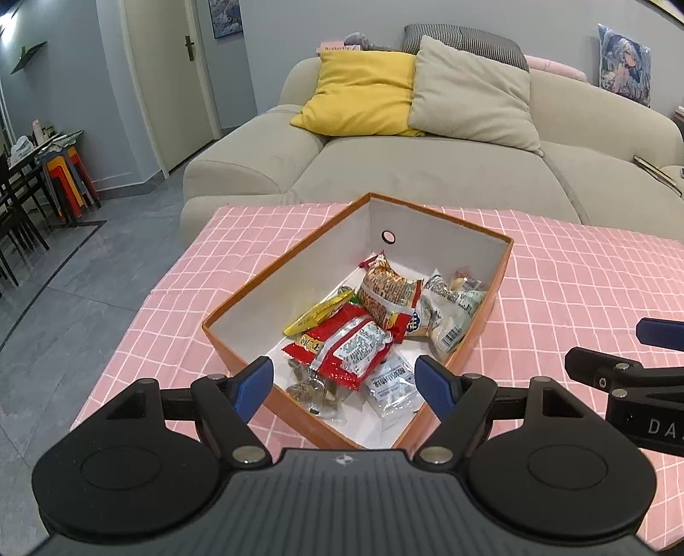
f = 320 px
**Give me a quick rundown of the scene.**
An open box holding several packets sits on a table with a pink checked cloth, with the black gripper in the foreground. Behind it is a beige sofa with cushions. To the left there's a tiled floor, a door and some stools by a table.

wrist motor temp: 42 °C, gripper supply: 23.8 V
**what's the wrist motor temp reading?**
The wrist motor is at 42 °C.

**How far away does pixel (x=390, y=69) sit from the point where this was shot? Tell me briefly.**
896 millimeters.

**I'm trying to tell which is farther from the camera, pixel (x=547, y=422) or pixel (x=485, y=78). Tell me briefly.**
Probably pixel (x=485, y=78).

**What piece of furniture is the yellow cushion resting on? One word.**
Sofa

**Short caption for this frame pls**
Gripper facing a box of packaged snacks

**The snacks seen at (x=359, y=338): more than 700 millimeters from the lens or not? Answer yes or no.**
No

